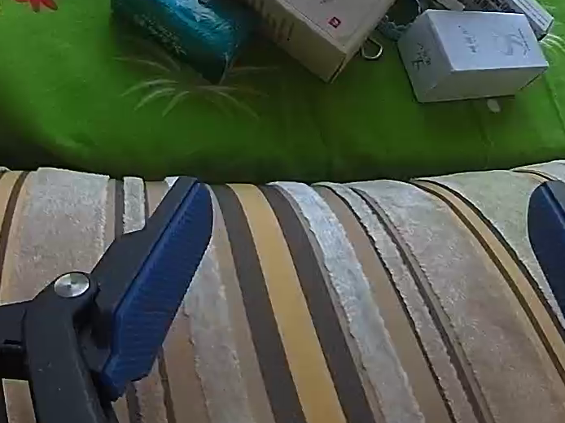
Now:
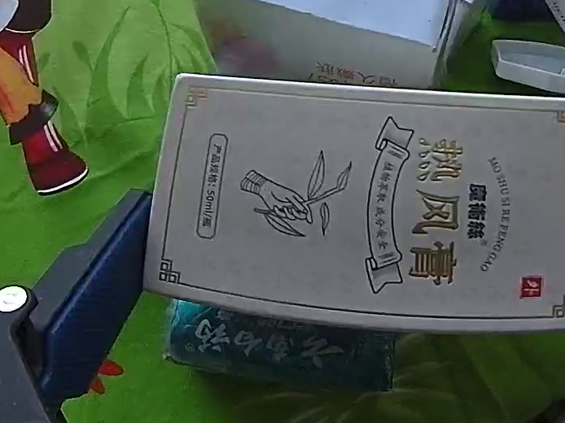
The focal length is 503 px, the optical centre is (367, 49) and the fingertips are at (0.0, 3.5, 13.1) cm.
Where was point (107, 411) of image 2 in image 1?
[30, 22]
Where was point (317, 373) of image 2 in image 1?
[192, 26]
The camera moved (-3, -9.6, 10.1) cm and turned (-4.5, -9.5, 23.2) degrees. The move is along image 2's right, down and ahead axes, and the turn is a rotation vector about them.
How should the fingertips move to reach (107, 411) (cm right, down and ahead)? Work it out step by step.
Same point in image 1: (30, 22)
Lens distortion: too large to triangulate
Depth by eye ≈ 12.1 cm
Right of the camera ≈ -8.9 cm
Down from the camera ≈ 12.4 cm
Offset = (right, down, depth) − fingertips = (-8.9, 12.4, 12.1) − (0.0, 3.5, 13.1) = (-8.9, 8.9, -1.0) cm
Would closing now pinch that exact spot? no
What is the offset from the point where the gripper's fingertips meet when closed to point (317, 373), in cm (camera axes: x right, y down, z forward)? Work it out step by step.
Same point in image 1: (192, 26)
Lens distortion: too large to triangulate
Depth by eye ≈ 12.5 cm
Right of the camera ≈ -1.5 cm
Down from the camera ≈ 9.5 cm
Offset = (right, down, depth) − fingertips = (-1.5, 9.5, 12.5) − (0.0, 3.5, 13.1) = (-1.5, 6.0, -0.6) cm
Would closing now pinch that exact spot? no
